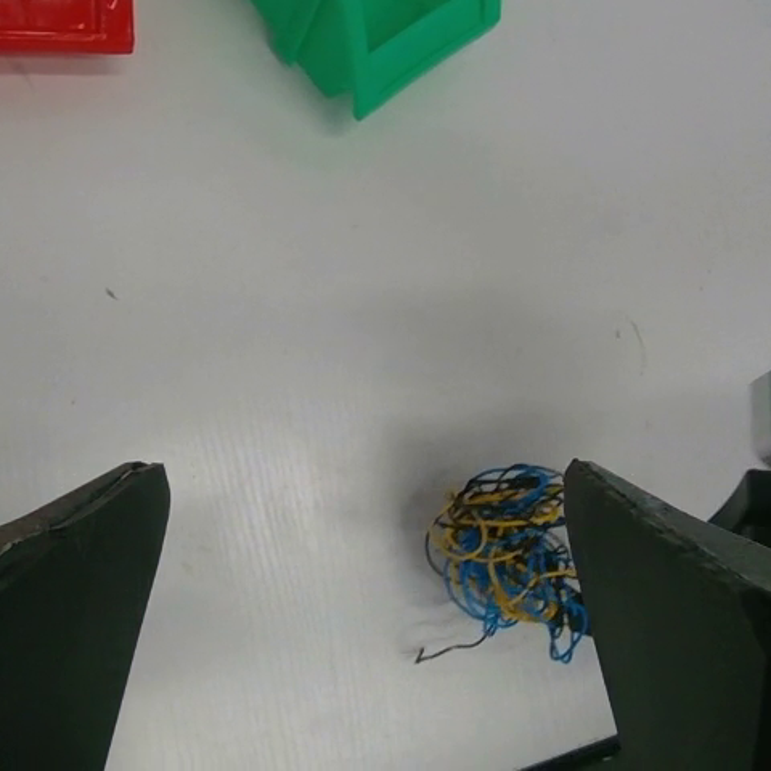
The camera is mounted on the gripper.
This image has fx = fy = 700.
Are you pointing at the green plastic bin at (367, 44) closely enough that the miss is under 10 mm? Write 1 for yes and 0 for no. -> 0
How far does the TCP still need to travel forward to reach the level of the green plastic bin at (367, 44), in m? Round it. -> 0.27 m
